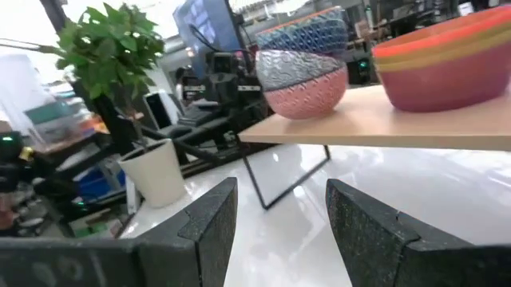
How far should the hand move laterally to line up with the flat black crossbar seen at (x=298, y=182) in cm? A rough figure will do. Close to 6 centimetres right.
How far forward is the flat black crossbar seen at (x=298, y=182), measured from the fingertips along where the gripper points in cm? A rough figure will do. 36 centimetres along the approach axis.
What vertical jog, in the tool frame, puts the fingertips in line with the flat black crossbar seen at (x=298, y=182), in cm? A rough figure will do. Shift 19 centimetres down.
